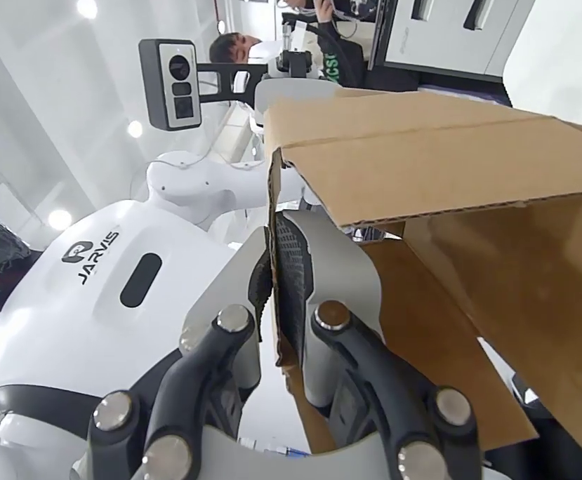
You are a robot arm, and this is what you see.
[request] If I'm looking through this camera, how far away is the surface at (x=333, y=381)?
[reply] Roughly 8.3 cm.
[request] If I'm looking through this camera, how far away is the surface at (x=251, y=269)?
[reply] Roughly 11.0 cm.
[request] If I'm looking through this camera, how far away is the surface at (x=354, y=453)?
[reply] Roughly 6.0 cm.
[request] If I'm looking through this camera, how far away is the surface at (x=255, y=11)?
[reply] Roughly 563.2 cm.
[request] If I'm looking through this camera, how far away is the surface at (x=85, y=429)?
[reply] Roughly 33.5 cm.
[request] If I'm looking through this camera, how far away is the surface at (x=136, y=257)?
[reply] Roughly 37.7 cm.
